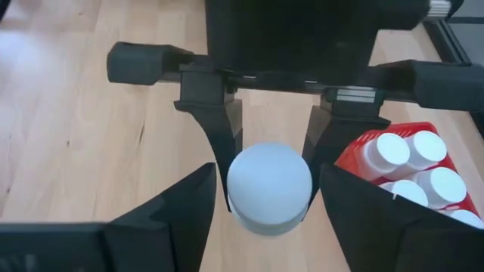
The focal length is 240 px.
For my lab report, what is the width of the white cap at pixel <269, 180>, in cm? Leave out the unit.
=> 3.4
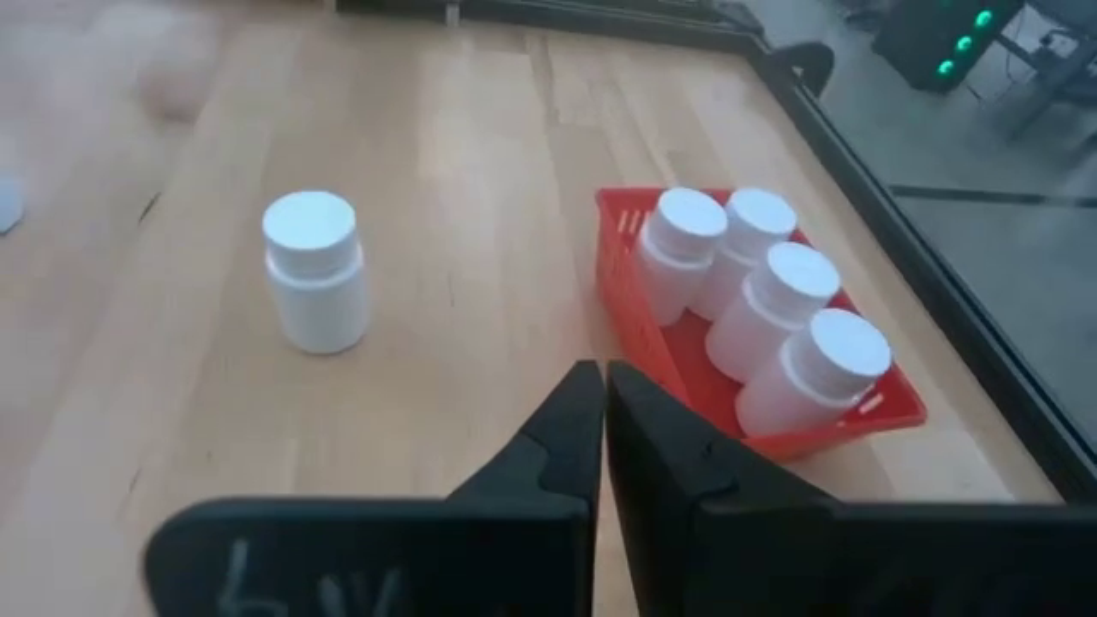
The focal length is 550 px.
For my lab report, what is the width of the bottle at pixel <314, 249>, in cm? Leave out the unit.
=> 3.9
